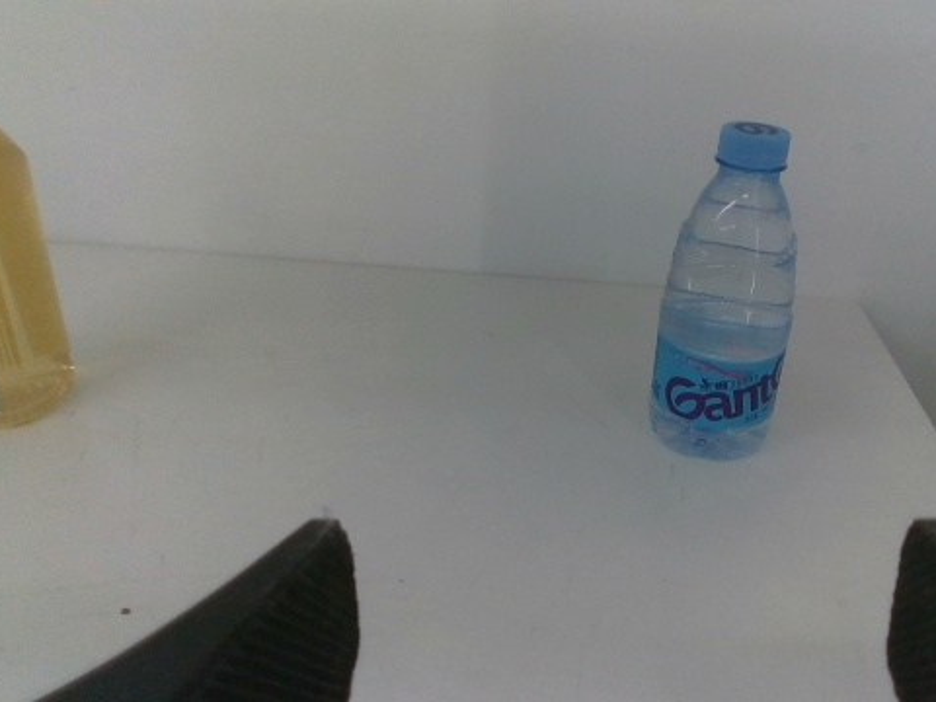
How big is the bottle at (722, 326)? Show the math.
True size ≈ 16.1 cm
Opposite edges: (698, 454), (762, 125)
Apparent size = √((762 - 698)² + (454 - 125)²) = 335 px
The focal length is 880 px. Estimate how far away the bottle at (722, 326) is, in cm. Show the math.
Depth = focal length × true size / apparent size = 880 × 16.1 / 335 = 42.3 cm
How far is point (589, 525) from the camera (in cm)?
39.4
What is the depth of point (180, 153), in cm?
59.5
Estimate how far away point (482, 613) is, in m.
0.340
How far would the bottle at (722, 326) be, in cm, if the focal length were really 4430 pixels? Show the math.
Depth = focal length × true size / apparent size = 4430 × 16.1 / 335 = 212.9 cm
